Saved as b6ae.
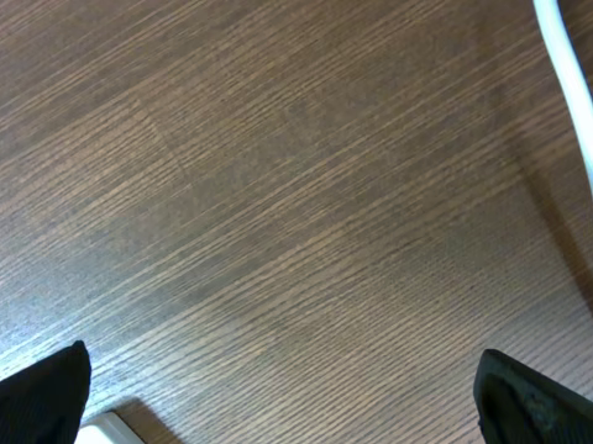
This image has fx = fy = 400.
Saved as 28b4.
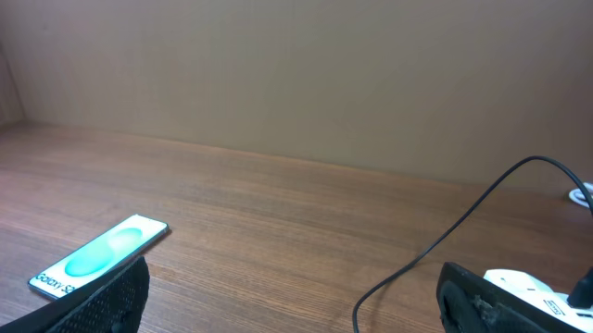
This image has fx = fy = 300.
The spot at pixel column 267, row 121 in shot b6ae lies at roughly 20.0cm from the camera.
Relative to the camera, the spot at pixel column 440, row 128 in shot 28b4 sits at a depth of 54.9cm.
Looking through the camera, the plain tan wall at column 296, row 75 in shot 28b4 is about 59.0cm away.
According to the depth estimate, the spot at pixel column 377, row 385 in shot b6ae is 18.3cm from the camera.
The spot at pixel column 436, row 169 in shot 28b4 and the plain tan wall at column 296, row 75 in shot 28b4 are 32.8cm apart.
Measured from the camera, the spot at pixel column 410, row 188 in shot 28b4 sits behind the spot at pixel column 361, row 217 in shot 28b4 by 8.8cm.
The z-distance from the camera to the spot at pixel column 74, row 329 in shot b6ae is 19.7cm.
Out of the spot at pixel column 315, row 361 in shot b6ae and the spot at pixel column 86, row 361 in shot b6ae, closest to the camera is the spot at pixel column 86, row 361 in shot b6ae.
